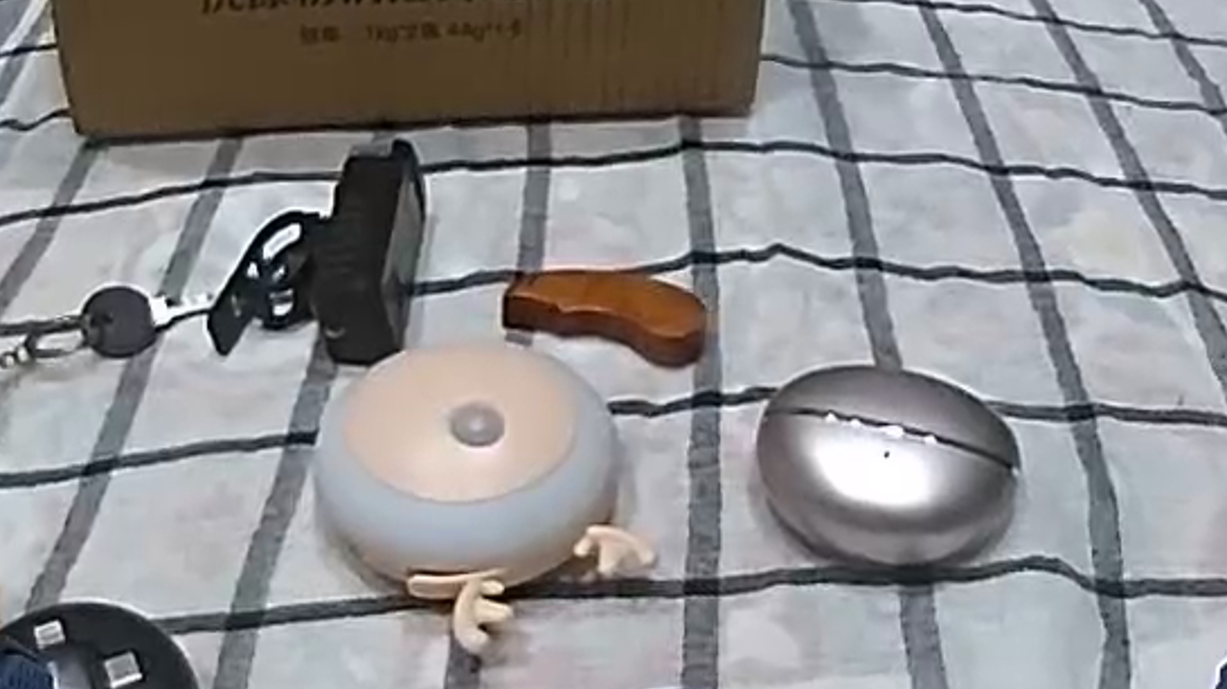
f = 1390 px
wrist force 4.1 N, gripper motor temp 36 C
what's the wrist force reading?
The wrist force reads 4.1 N.
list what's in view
cardboard box, key, black device with cable, brown wooden piece, round peach and white object with antlers, silver oval case, checked cloth, part of a round black object
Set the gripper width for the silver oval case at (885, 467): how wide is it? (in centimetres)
About 6.2 cm, judging by the image.
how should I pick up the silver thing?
grip gently around its sides, the smooth shell may slip
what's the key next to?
The key is next to the black device and its cable, on the cloth.
